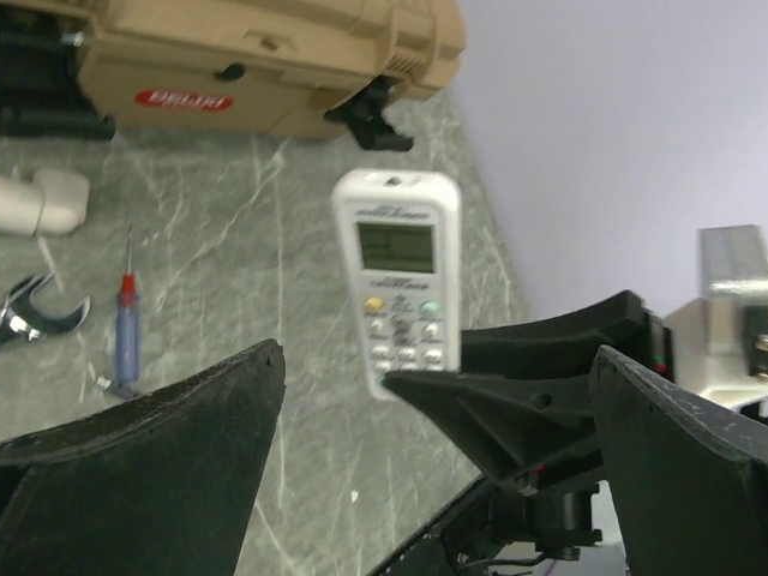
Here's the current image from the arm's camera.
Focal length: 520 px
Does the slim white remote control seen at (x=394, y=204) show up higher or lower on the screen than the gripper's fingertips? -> Higher
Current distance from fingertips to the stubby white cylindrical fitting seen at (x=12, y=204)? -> 0.363 meters
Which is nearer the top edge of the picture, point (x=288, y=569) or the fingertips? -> The fingertips
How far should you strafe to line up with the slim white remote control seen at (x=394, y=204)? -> 0.018 meters to the left
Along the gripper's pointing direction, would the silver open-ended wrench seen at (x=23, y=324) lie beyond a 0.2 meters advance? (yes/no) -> No
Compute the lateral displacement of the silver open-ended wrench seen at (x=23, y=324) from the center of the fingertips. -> 0.298 meters to the left
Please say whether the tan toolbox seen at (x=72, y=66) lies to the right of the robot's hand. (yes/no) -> No
